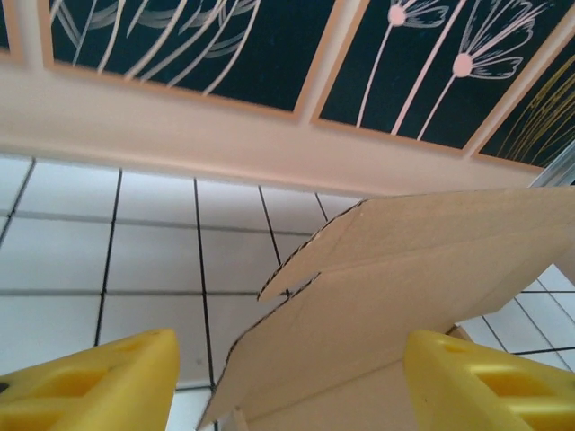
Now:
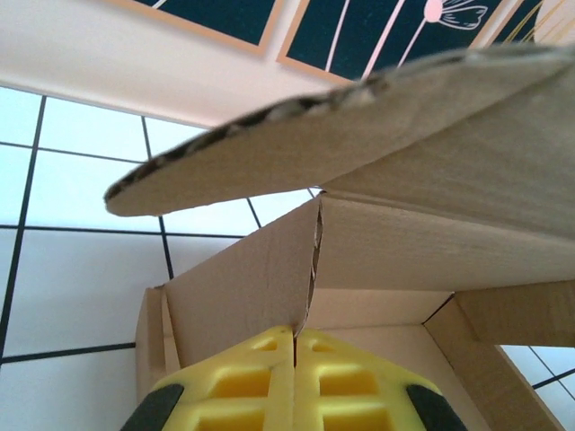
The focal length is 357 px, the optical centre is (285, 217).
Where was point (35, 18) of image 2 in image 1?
[118, 111]
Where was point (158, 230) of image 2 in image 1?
[201, 288]
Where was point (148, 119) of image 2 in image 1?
[200, 181]
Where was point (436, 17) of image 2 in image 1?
[466, 72]
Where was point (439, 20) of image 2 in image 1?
[470, 74]
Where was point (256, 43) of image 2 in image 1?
[291, 111]
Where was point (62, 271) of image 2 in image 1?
[131, 326]
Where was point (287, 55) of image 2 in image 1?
[320, 117]
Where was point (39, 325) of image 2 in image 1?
hidden
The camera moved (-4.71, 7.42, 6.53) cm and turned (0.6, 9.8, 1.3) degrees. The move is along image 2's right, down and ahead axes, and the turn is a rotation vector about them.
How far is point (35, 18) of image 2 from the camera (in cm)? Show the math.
Same point in image 1: (118, 111)
Lens distortion: small
Corrected for the turn = (118, 111) rotated by (-0.6, -9.8, -1.3) degrees = (34, 109)
Parallax in y = 109 - 18 = 91 px
Pixels from centre = 109 - 217 = -108 px
Depth = (focal length · move down - pixels from centre · move ahead) / parallax = (357 · 7.42 - (-108) · 6.53) / 91 = (2648.94 - (-705.24)) / 91 = 3354.18 / 91 = 36.9 cm
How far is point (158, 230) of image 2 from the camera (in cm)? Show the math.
Same point in image 1: (201, 288)
Lens distortion: small
Corrected for the turn = (201, 288) rotated by (-0.6, -9.8, -1.3) degrees = (135, 299)
Parallax in y = 299 - 230 = 69 px
Pixels from centre = 299 - 217 = 82 px
Depth = (focal length · move down - pixels from centre · move ahead) / parallax = (357 · 7.42 - 82 · 6.53) / 69 = (2648.94 - 535.46) / 69 = 2113.48 / 69 = 30.6 cm
